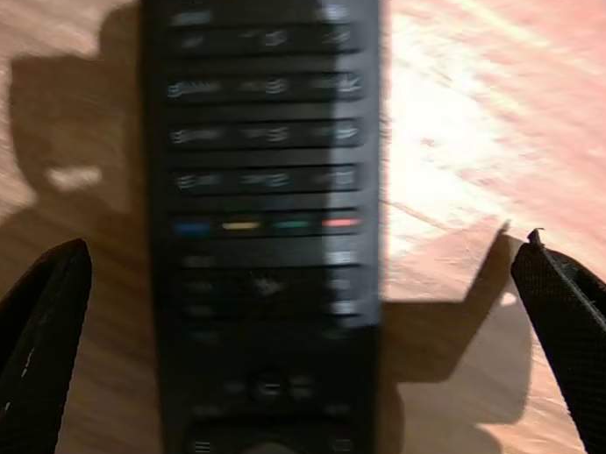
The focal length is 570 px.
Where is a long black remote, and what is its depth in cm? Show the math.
Pixel: (262, 20)
Edges: (152, 262), (378, 262)
Apparent size = 378 - 152 = 226 px
Physical size ≈ 4.5 cm
Depth = focal length * physical size / apparent size = 570 * 4.5 / 226 = 11.3 cm
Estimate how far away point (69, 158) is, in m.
0.126
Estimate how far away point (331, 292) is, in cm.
11.4
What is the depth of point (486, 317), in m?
0.131
